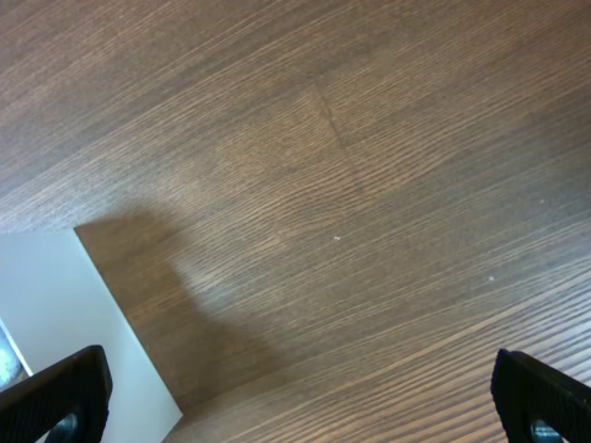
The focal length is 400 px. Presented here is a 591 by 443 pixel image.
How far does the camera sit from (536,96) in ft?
0.937

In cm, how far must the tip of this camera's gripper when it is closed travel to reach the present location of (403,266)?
22.4

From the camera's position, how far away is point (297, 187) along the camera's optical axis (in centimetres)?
31.4

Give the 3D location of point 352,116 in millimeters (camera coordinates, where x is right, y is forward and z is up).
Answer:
(44, 306, 81)

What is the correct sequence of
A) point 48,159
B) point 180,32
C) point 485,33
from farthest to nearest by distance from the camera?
1. point 48,159
2. point 180,32
3. point 485,33

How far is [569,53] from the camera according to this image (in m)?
0.281

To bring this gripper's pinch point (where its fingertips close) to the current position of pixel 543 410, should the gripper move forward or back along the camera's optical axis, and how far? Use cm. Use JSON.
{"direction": "back", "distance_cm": 1.9}

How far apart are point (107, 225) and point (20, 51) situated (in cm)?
16.7

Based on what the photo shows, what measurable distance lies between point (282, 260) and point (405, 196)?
0.108 m

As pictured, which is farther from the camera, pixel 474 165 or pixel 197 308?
pixel 197 308

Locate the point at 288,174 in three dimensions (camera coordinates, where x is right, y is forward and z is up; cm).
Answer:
(-0.5, 31.5, 3.7)

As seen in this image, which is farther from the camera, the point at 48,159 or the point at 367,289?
the point at 48,159

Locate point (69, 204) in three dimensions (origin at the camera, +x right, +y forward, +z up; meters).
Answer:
(-0.190, 0.343, 0.014)

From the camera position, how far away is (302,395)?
320 mm

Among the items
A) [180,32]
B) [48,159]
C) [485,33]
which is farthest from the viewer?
[48,159]

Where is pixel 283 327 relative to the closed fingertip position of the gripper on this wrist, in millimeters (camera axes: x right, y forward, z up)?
(-13, 225, -51)

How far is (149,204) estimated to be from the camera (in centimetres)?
33.3

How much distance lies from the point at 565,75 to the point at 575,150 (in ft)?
0.182

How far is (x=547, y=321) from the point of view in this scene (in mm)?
290

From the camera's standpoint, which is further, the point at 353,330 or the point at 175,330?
the point at 175,330

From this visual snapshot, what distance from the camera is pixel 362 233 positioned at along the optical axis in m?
0.308

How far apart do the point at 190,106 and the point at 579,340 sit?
35.0cm

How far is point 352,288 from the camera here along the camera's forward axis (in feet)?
1.020

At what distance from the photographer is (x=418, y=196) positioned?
0.987 ft

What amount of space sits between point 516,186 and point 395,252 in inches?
4.02

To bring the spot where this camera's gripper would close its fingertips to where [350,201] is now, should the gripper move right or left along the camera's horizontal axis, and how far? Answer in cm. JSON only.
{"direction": "right", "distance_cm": 3.9}

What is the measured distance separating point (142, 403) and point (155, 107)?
9.08 inches
